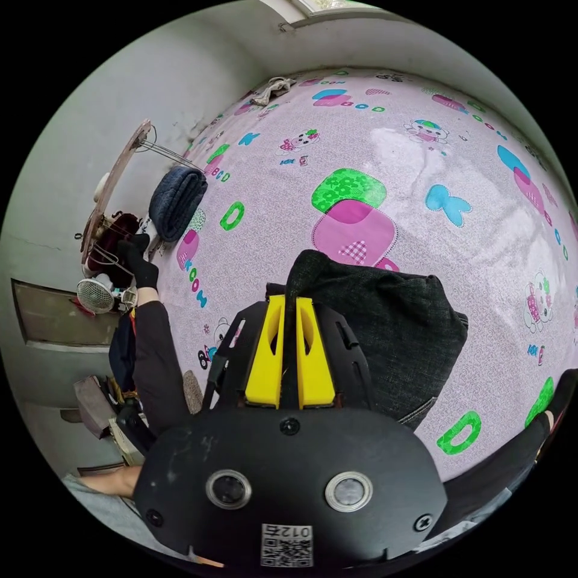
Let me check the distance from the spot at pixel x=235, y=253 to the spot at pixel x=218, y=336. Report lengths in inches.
Approximately 7.2 inches.

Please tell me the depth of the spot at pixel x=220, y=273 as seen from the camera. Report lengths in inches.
About 14.5 inches.

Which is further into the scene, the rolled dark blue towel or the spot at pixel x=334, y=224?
The rolled dark blue towel is farther.

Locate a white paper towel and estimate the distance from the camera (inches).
I can't spot any white paper towel.

